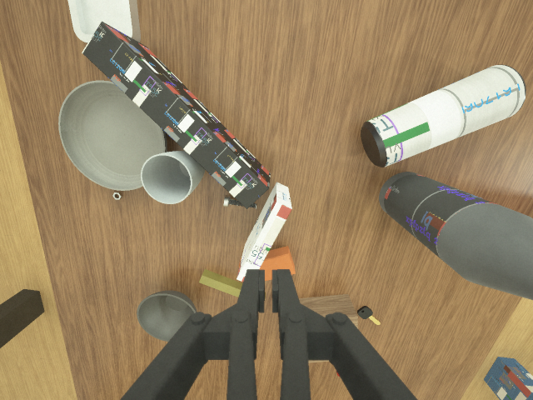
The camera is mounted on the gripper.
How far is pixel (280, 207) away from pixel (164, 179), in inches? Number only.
5.3
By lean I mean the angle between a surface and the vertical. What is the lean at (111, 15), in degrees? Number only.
90
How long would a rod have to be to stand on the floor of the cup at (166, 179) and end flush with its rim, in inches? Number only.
2.8
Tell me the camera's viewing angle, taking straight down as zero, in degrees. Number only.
19
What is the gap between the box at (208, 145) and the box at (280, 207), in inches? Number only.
0.5
